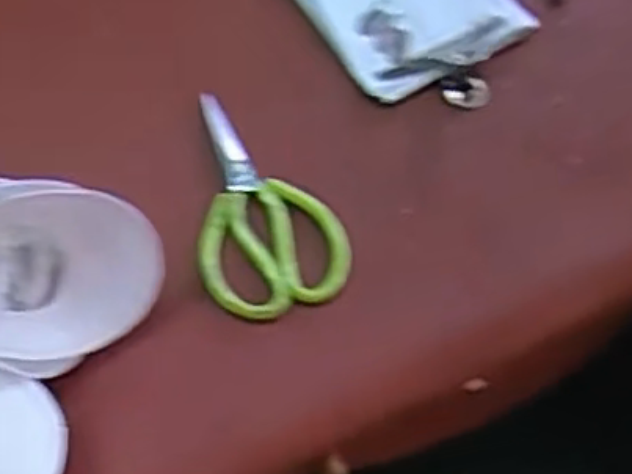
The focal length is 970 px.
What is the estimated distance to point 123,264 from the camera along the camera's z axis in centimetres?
66.5

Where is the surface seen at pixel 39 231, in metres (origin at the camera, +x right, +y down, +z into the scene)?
(-0.189, -0.004, 0.664)

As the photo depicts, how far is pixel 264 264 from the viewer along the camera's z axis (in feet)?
2.289

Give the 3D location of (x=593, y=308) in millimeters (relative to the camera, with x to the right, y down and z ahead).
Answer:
(200, 52, 700)

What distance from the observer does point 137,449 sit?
665mm

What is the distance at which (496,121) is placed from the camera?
29.88 inches

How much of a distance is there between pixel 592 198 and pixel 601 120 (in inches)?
3.00

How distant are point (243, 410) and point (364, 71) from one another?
0.287 meters

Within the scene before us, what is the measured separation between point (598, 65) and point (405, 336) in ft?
0.929

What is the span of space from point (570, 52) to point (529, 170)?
4.56 inches

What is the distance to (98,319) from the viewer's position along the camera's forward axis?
66.0cm

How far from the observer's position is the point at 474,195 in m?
0.724

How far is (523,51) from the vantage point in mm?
776

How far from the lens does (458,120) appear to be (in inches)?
29.86

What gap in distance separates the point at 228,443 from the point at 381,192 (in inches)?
8.51

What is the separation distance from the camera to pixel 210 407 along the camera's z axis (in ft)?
2.209

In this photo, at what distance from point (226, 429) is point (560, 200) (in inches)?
11.79

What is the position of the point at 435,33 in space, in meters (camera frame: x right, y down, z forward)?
(0.096, -0.163, 0.778)
